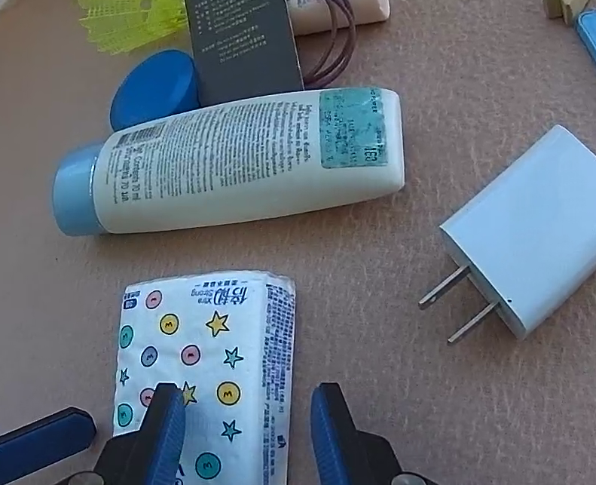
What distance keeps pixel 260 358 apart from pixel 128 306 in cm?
5.1

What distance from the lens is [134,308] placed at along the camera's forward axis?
0.458 feet

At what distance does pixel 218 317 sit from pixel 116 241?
0.091 m

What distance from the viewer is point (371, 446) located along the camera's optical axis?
92 mm

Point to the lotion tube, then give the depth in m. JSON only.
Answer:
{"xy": [236, 161], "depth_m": 0.145}

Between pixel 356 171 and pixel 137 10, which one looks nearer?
pixel 356 171

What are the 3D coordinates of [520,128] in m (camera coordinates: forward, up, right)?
(0.136, 0.037, 0.072)

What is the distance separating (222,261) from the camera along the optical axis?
0.165 meters

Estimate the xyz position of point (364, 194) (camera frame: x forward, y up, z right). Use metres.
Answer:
(0.138, 0.014, 0.020)

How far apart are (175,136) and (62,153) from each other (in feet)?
0.397

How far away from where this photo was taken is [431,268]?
0.439 ft

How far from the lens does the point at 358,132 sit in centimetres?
13.6

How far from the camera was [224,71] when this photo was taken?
7.28 inches

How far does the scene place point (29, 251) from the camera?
22.2cm

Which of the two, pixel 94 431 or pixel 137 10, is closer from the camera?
pixel 94 431

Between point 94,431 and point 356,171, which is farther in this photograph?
point 94,431

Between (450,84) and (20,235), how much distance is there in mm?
231

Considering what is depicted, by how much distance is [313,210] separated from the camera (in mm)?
157
